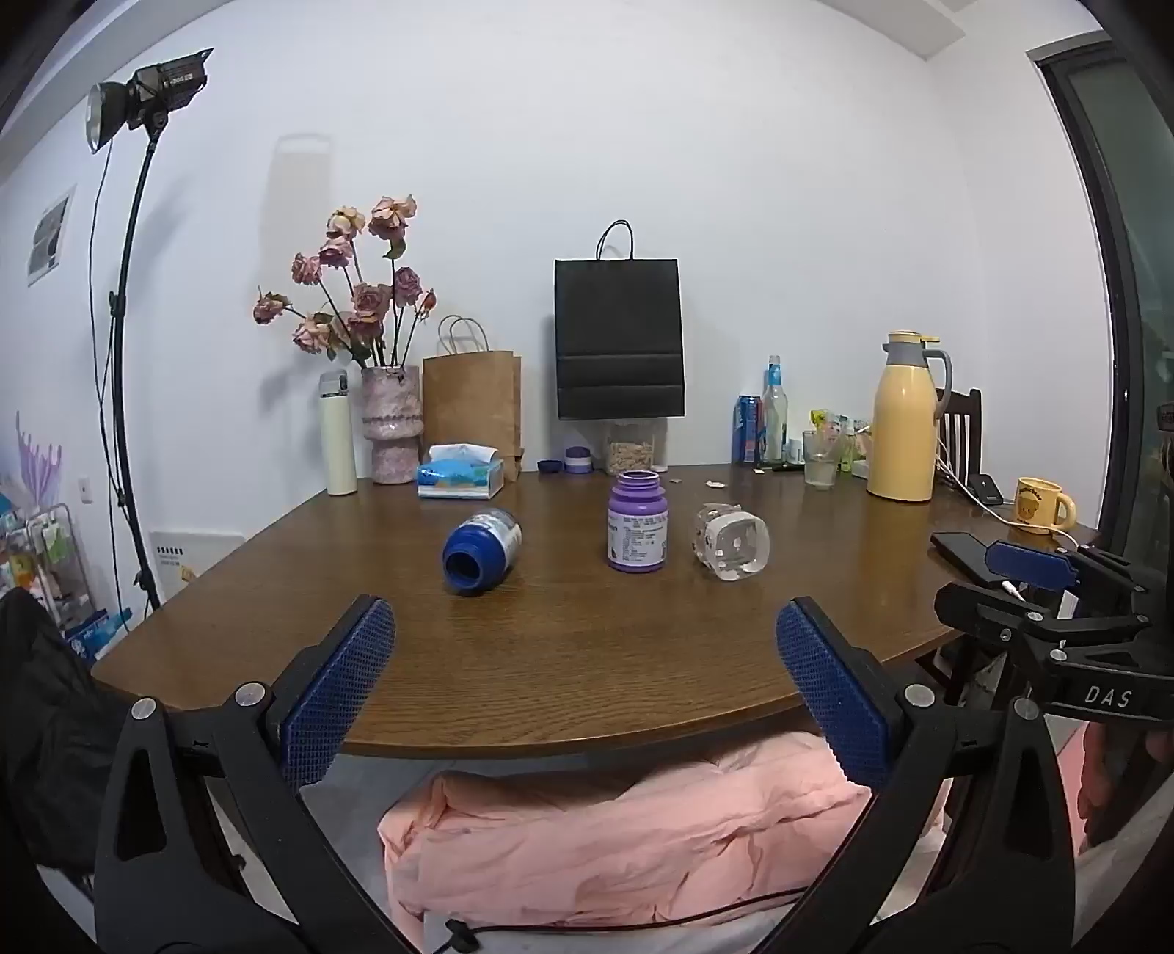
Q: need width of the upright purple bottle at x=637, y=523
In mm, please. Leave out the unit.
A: 62
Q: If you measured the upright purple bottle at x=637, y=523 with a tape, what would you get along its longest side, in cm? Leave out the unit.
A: 10.8
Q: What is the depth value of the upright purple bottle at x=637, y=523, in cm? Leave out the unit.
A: 44.7
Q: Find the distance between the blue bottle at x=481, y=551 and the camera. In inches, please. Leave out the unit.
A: 15.8
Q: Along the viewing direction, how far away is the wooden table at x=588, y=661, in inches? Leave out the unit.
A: 12.2
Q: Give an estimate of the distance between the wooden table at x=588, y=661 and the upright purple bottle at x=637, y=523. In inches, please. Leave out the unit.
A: 6.7
